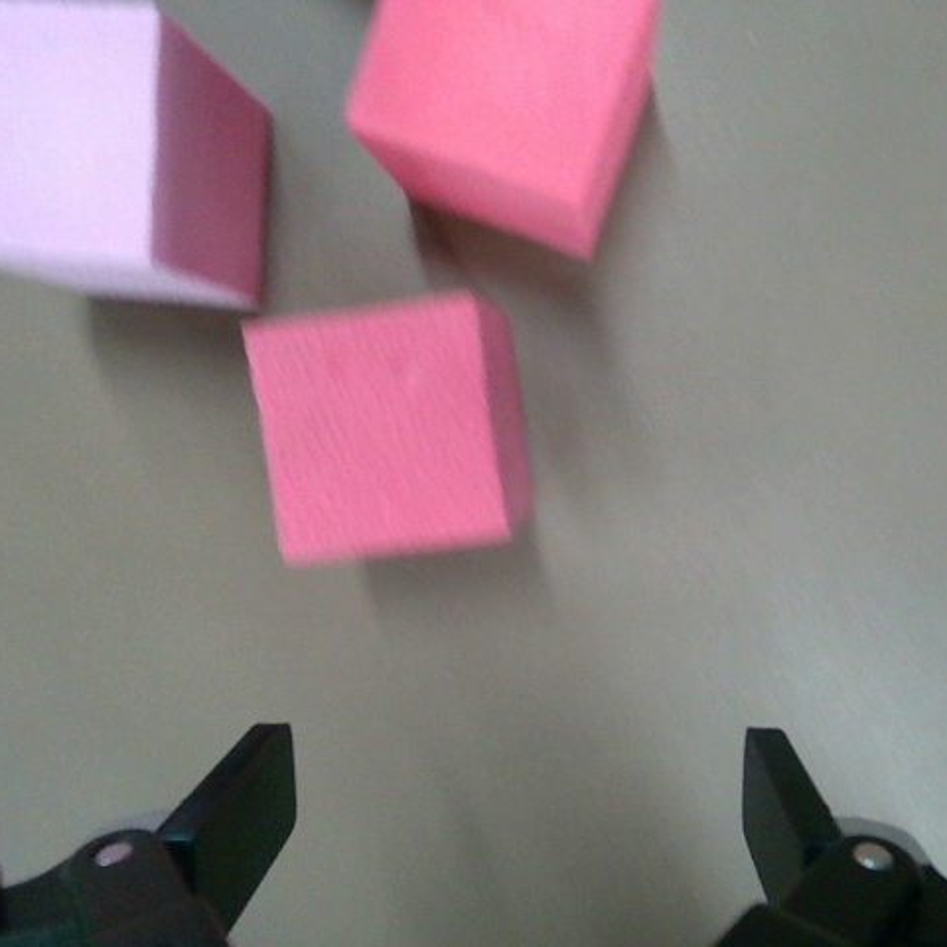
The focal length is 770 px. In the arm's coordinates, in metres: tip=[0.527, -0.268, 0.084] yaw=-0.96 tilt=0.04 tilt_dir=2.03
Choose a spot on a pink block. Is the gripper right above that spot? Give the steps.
Pink block: pixel (77, 146)
Where the gripper would land: (547, 646)
Gap right in the image ≈ -0.108 m
Gap up in the image ≈ 0.144 m
Image right, in the arm's axes = (cos(yaw), sin(yaw)) = (cos(-0.96), sin(-0.96)) = (0.574, -0.819)
Image up, in the arm's axes = (-sin(yaw), cos(yaw)) = (0.819, 0.574)
Move = gap right × image right + gap up × image up = -0.108 × (0.574, -0.819) + 0.144 × (0.819, 0.574) = (0.056, 0.171) m
Goal = tip + move = (0.527, -0.268) + (0.056, 0.171) = (0.583, -0.097) m
Length of the move = √(0.056² + 0.171²) = 0.180 m
Lined up (within 0.02 m)? 0.180 ≥ 0.02, so no
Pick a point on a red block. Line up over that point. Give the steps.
Red block: pixel (389, 425)
Where the gripper would land: (547, 646)
Gap right in the image ≈ -0.035 m
Gap up in the image ≈ 0.074 m
Image right, in the arm's axes = (cos(yaw), sin(yaw)) = (cos(-0.96), sin(-0.96)) = (0.574, -0.819)
Image up, in the arm's axes = (-sin(yaw), cos(yaw)) = (0.819, 0.574)
Move = gap right × image right + gap up × image up = -0.035 × (0.574, -0.819) + 0.074 × (0.819, 0.574) = (0.041, 0.071) m
Goal = tip + move = (0.527, -0.268) + (0.041, 0.071) = (0.568, -0.197) m
Length of the move = √(0.041² + 0.071²) = 0.082 m
Lined up before the move (within 0.02 m)? 0.082 ≥ 0.02, so no
